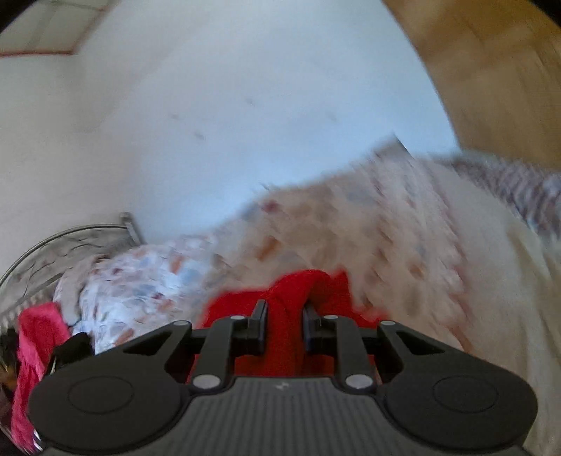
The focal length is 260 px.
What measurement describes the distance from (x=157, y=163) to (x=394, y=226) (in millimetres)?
1731

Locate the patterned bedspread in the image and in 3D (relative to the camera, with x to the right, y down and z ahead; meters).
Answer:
(385, 245), at (0.158, 0.003, 0.382)

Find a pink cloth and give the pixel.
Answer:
(35, 333)

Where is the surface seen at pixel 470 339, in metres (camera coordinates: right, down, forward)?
(0.149, 0.076, 0.158)

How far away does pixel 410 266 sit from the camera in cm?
28.9

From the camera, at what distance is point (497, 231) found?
27.2cm

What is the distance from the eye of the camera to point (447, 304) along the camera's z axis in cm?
20.9

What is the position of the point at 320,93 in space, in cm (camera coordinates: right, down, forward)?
(20.1, -81.5, 123.5)

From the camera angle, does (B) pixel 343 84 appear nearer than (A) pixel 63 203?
Yes

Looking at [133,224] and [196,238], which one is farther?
[133,224]

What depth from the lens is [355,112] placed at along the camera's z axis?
123.1cm

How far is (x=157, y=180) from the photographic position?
1.691m

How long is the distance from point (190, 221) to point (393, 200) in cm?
154.7

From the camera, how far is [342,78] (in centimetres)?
117.0

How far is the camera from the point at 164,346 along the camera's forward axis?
0.232 ft

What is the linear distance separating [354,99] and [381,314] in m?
1.302

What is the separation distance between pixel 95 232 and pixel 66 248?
0.291m

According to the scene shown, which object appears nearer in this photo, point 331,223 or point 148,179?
point 331,223

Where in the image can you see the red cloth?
(298, 291)

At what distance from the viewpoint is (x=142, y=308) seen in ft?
2.096

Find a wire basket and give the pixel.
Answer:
(45, 245)
